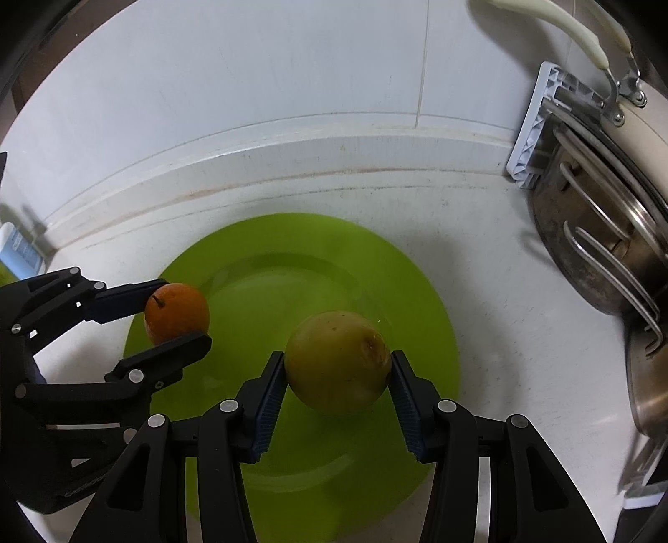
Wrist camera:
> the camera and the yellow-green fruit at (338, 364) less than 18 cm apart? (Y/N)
Y.
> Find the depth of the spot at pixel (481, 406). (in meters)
Approx. 0.131 m.
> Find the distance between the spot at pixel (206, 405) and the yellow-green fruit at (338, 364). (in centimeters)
Approx. 10.0 cm.
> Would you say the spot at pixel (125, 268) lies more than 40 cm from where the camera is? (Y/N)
N.
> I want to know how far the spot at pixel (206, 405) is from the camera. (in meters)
Approx. 0.132 m.
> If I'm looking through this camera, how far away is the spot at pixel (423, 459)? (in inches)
Approx. 2.5 in.
